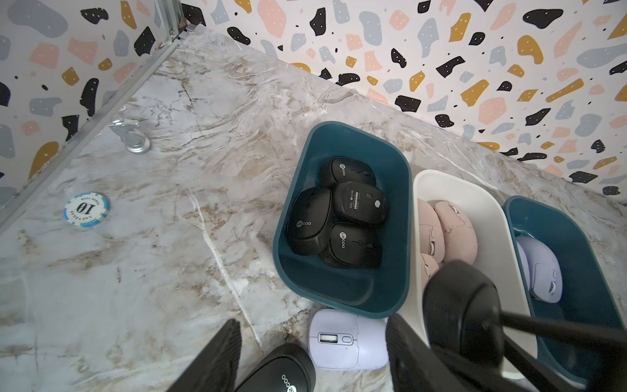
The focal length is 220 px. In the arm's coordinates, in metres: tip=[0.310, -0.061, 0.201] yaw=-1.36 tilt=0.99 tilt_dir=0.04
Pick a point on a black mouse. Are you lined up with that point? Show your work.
Black mouse: pixel (281, 373)
Going straight down, the gripper lands at: (267, 329)
Error right in the picture: about 0.015 m
Error up in the picture: about -0.036 m
Picture right, in the arm's axes = (cos(yaw), sin(yaw)) = (cos(-1.36), sin(-1.36)) = (0.209, -0.978)
Picture up, in the arm's axes = (-sin(yaw), cos(yaw)) = (0.978, 0.209)
Move = error right * picture right + error up * picture up = 0.015 * (0.209, -0.978) + (-0.036) * (0.978, 0.209) = (-0.032, -0.022) m
Goal = tip + move = (0.310, -0.061) + (-0.032, -0.022) = (0.278, -0.083) m
Length of the move = sqrt((-0.032)^2 + (-0.022)^2) = 0.039 m
Lined up (within 0.02 m)? 0.039 >= 0.02, so no
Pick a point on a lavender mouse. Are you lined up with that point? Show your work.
Lavender mouse: pixel (346, 339)
Going straight down, the gripper lands at: (267, 329)
Error right in the picture: about 0.084 m
Error up in the picture: about -0.009 m
Picture right, in the arm's axes = (cos(yaw), sin(yaw)) = (cos(-1.36), sin(-1.36)) = (0.209, -0.978)
Picture up, in the arm's axes = (-sin(yaw), cos(yaw)) = (0.978, 0.209)
Move = error right * picture right + error up * picture up = 0.084 * (0.209, -0.978) + (-0.009) * (0.978, 0.209) = (0.009, -0.084) m
Goal = tip + move = (0.310, -0.061) + (0.009, -0.084) = (0.319, -0.145) m
Length of the move = sqrt(0.009^2 + (-0.084)^2) = 0.084 m
Lined up (within 0.02 m)? 0.084 >= 0.02, so no
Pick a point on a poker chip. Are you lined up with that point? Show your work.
Poker chip: pixel (87, 208)
Going straight down, the gripper lands at: (267, 329)
Error right in the picture: about -0.223 m
Error up in the picture: about 0.118 m
Picture right, in the arm's axes = (cos(yaw), sin(yaw)) = (cos(-1.36), sin(-1.36)) = (0.209, -0.978)
Picture up, in the arm's axes = (-sin(yaw), cos(yaw)) = (0.978, 0.209)
Move = error right * picture right + error up * picture up = -0.223 * (0.209, -0.978) + 0.118 * (0.978, 0.209) = (0.069, 0.243) m
Goal = tip + move = (0.310, -0.061) + (0.069, 0.243) = (0.379, 0.182) m
Length of the move = sqrt(0.069^2 + 0.243^2) = 0.253 m
Lined up (within 0.02 m)? 0.253 >= 0.02, so no
